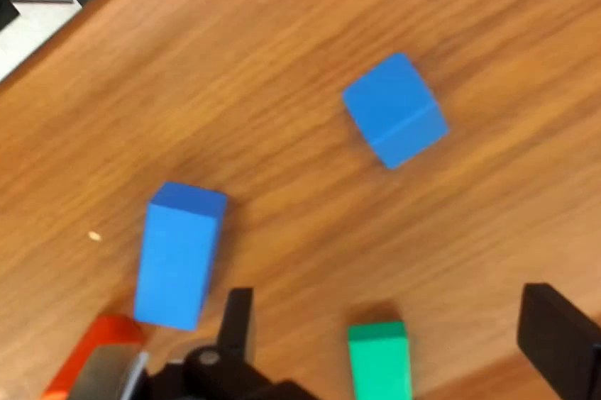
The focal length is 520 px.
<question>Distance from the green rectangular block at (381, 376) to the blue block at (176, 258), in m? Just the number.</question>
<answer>0.121</answer>
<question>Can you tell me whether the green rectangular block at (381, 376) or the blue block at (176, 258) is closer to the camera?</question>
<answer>blue block</answer>
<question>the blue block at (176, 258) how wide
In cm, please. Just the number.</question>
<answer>3.1</answer>
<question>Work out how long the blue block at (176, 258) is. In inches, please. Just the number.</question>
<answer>2.5</answer>
